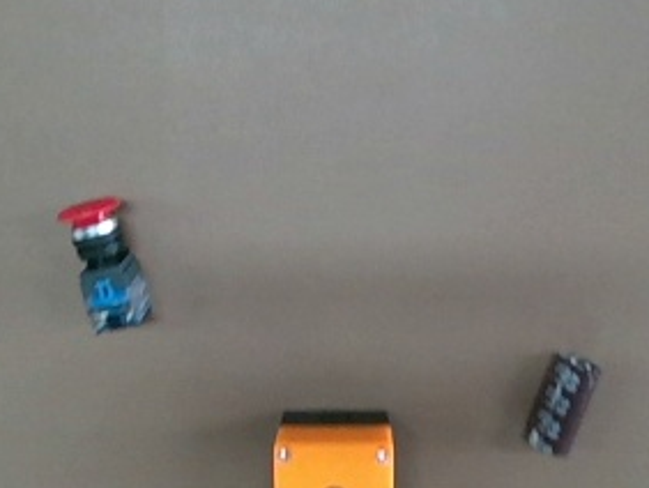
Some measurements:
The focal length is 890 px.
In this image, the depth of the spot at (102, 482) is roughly 60.5 centimetres.
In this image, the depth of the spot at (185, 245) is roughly 57.7 centimetres.
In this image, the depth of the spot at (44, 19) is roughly 55.7 centimetres.
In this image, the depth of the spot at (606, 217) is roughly 56.5 centimetres.
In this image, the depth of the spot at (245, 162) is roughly 56.7 centimetres.
